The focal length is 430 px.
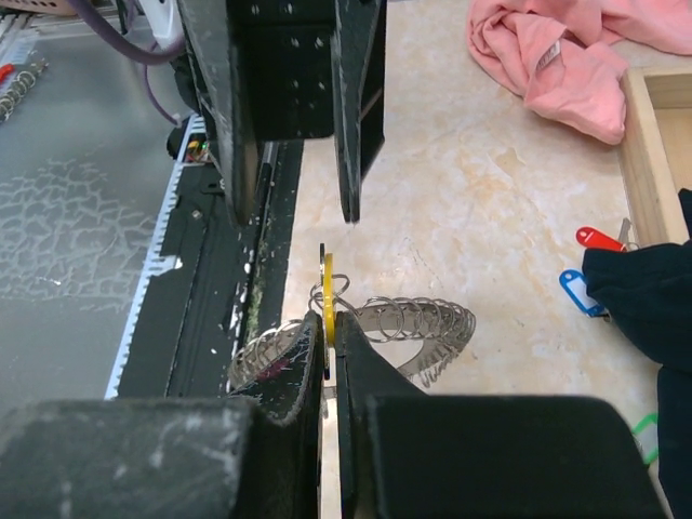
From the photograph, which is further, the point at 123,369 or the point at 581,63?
the point at 581,63

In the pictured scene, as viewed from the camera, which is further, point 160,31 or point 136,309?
point 136,309

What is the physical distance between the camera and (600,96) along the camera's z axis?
17.31 inches

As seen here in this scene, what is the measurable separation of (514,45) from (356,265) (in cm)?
33.7

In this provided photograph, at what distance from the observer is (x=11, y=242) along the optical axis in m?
0.522

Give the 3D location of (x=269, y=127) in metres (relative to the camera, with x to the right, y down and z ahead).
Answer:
(-0.036, -0.064, 0.198)

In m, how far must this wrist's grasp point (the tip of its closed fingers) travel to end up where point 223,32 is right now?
0.106

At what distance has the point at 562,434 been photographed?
3.2 cm

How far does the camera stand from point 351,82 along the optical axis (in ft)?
0.475

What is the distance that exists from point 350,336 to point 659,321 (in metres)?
0.300

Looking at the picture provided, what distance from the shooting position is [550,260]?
0.416 meters

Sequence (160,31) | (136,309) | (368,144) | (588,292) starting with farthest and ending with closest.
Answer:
(136,309) → (160,31) → (588,292) → (368,144)

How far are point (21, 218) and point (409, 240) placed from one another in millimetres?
494

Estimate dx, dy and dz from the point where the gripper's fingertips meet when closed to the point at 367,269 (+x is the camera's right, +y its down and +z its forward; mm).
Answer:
(26, -13, 292)

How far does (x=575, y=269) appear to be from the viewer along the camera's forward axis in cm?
40.7

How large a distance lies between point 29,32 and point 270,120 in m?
0.836

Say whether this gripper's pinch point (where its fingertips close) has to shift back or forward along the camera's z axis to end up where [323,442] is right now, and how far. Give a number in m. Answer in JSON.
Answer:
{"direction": "back", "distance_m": 0.083}

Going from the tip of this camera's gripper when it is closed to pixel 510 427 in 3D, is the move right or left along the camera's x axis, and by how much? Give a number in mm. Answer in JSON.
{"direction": "right", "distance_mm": 17}

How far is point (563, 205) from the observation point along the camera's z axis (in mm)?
440

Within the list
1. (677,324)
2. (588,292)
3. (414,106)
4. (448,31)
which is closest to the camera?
(677,324)

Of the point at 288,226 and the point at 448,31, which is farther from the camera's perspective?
the point at 448,31

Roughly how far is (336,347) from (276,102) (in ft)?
0.423

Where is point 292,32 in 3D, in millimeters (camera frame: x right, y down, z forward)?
(-22, -95, 175)

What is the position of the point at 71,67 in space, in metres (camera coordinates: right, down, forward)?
(-0.446, -0.318, 0.681)

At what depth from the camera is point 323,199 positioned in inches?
19.35

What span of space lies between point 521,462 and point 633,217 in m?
0.477

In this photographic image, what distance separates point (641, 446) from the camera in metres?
0.330
